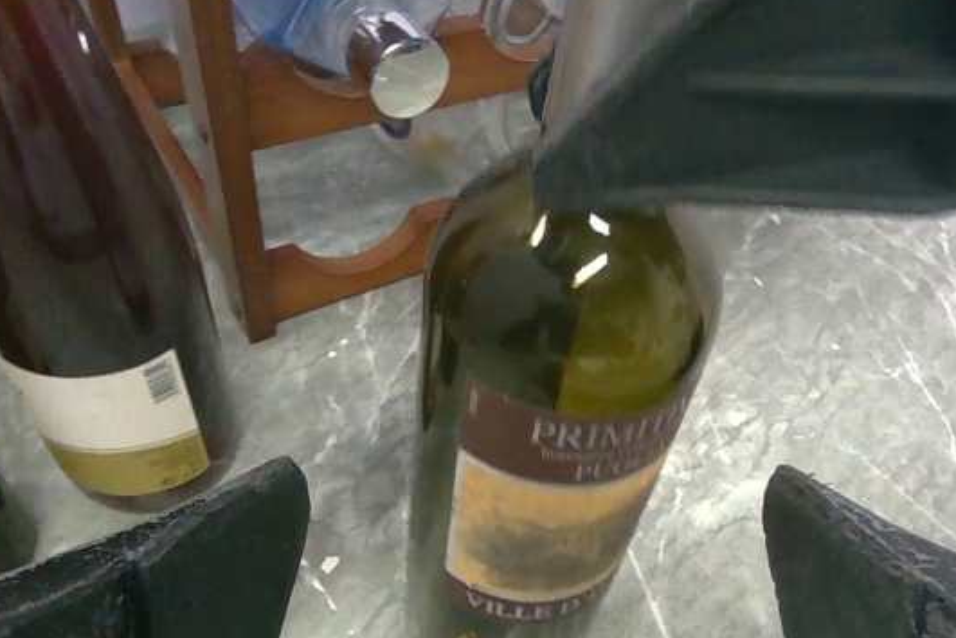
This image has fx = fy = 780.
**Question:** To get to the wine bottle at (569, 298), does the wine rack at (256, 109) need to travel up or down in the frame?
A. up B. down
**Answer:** B.

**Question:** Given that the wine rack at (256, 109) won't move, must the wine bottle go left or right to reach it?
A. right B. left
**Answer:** B.

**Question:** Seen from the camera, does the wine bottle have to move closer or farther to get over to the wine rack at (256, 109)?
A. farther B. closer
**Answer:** A.

